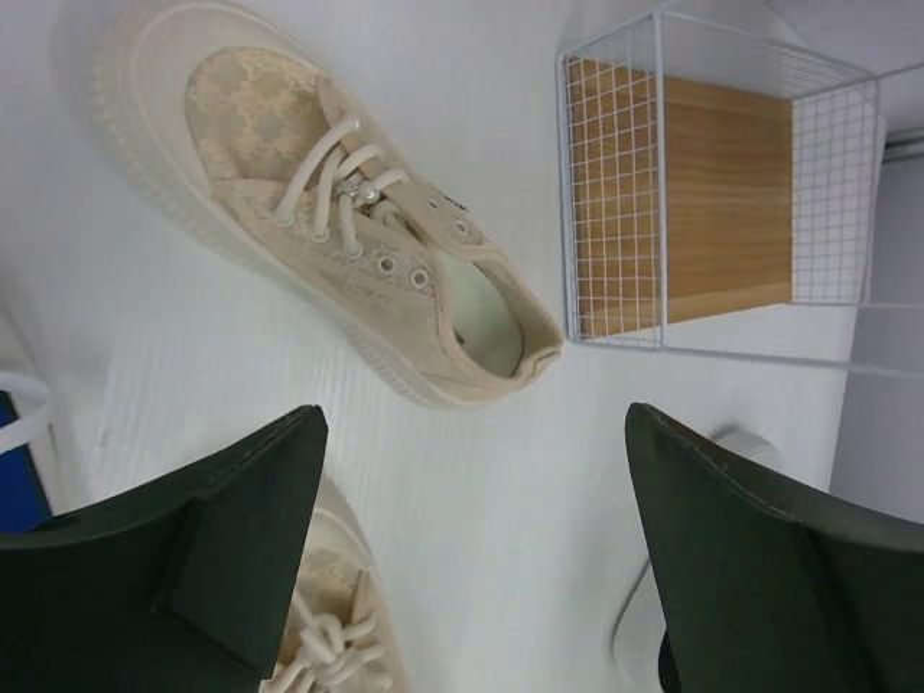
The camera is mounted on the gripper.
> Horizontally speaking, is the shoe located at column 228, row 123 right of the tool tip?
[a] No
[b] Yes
[a]
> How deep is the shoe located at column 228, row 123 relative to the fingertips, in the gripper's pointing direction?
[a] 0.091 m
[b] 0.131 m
[b]
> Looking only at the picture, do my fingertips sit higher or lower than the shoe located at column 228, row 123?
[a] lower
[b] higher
[a]
